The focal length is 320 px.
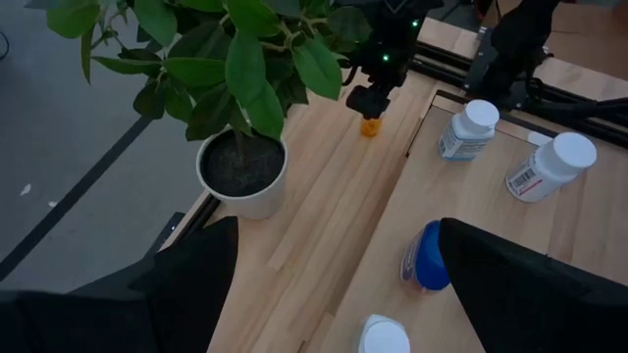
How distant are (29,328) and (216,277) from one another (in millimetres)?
52

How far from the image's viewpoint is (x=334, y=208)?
0.565 metres

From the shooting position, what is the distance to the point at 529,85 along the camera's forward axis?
0.657m

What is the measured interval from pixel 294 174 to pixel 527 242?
376 millimetres

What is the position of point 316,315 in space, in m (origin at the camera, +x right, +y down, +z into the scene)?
(0.001, 0.209, 0.487)

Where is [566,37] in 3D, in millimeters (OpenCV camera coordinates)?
(1229, -695, 1540)

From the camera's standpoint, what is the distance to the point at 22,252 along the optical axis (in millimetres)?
1395

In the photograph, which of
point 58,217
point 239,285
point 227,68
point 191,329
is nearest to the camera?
point 191,329

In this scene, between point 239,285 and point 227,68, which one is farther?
point 239,285

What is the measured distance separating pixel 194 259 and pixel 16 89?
2507 millimetres

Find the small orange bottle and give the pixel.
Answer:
[370, 126]

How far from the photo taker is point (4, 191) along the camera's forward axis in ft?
5.025

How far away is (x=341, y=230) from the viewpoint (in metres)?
0.546

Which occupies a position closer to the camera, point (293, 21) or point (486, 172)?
point (293, 21)

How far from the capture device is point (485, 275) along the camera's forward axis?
0.084 metres

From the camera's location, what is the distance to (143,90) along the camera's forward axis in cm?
24.8

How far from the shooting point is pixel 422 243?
0.304 m

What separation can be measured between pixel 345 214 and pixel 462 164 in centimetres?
21.2
